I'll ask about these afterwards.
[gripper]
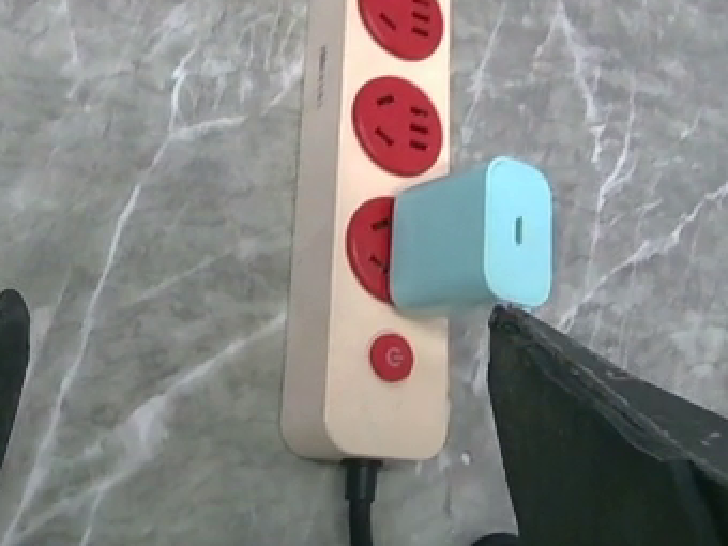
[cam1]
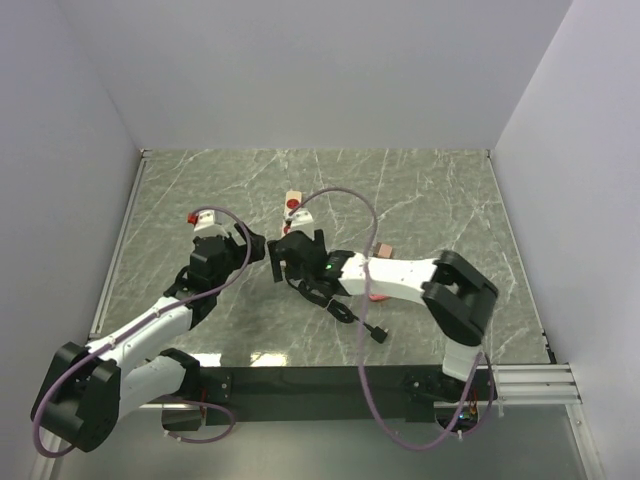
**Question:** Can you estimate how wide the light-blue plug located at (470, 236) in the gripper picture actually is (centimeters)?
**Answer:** 4.9

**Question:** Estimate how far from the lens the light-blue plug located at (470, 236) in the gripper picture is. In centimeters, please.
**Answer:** 23.9

